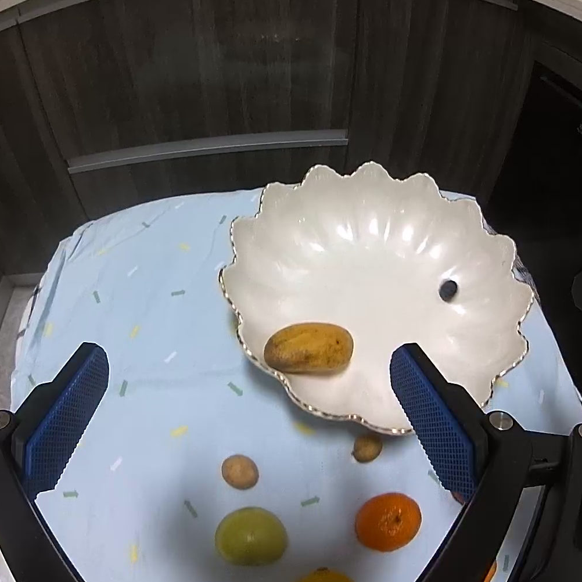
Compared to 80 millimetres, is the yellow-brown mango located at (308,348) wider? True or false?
False

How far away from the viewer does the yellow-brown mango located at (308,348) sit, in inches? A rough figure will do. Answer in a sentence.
The camera is separated from the yellow-brown mango located at (308,348) by 10 inches.

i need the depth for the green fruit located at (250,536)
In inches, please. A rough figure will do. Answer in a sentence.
The camera is separated from the green fruit located at (250,536) by 7 inches.

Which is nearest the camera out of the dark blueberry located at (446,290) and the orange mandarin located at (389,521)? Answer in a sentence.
In the depth comparison of the dark blueberry located at (446,290) and the orange mandarin located at (389,521), the closer one is the orange mandarin.

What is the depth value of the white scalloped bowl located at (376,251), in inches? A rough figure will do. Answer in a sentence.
The white scalloped bowl located at (376,251) lies at roughly 15 inches from the camera.

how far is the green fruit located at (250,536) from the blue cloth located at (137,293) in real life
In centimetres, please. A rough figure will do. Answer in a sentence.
The green fruit located at (250,536) lies at a distance from the blue cloth located at (137,293) of about 26 centimetres.

